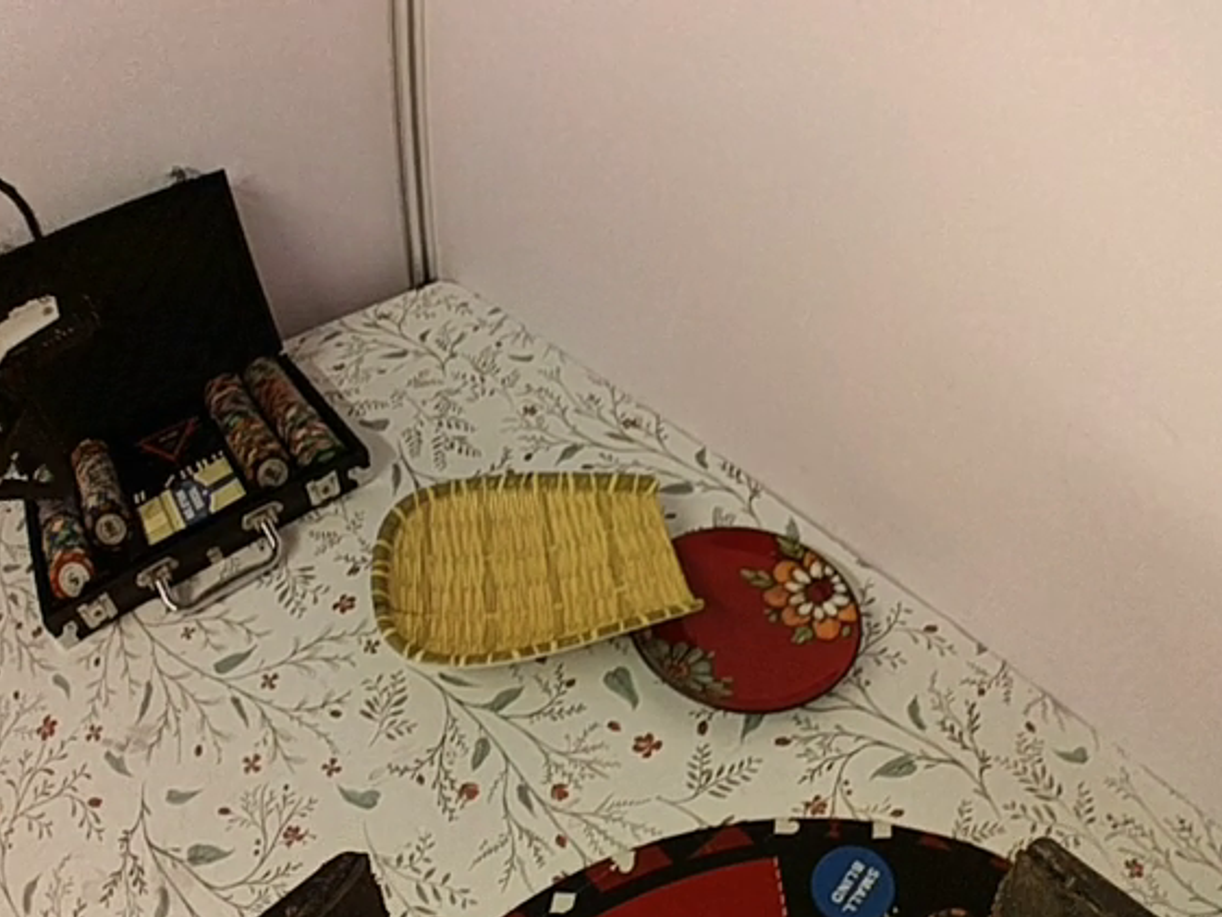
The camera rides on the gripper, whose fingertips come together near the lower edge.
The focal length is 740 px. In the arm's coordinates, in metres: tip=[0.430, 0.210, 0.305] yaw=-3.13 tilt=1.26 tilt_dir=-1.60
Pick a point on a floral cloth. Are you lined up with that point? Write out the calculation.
Floral cloth: at (181, 763)
Where the gripper would land if lowered straight down: below the image
Offset right in the image ≈ -0.292 m
Offset up in the image ≈ 0.139 m
Image right, in the arm's axes = (cos(yaw), sin(yaw)) = (cos(-3.13), sin(-3.13)) = (-1.000, -0.012)
Image up, in the arm's axes = (-sin(yaw), cos(yaw)) = (0.012, -1.000)
Move = offset right × image right + offset up × image up = -0.292 × (-1.000, -0.012) + 0.139 × (0.012, -1.000) = (0.294, -0.135) m
Target = tip + move = (0.430, 0.210) + (0.294, -0.135) = (0.724, 0.075) m
Distance to move = √(0.294² + (-0.135)²) = 0.324 m
Lined up (within 0.02 m)? 0.324 ≥ 0.02, so no
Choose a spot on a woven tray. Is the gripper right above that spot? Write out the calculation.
Woven tray: at (495, 567)
Where the gripper would land if lowered straight down: below the image
Offset right in the image ≈ -0.106 m
Offset up in the image ≈ 0.318 m
Image right, in the arm's axes = (cos(yaw), sin(yaw)) = (cos(-3.13), sin(-3.13)) = (-1.000, -0.012)
Image up, in the arm's axes = (-sin(yaw), cos(yaw)) = (0.012, -1.000)
Move = offset right × image right + offset up × image up = -0.106 × (-1.000, -0.012) + 0.318 × (0.012, -1.000) = (0.110, -0.317) m
Target = tip + move = (0.430, 0.210) + (0.110, -0.317) = (0.540, -0.107) m
Distance to move = √(0.110² + (-0.317)²) = 0.336 m
Lined up (within 0.02 m)? 0.336 ≥ 0.02, so no
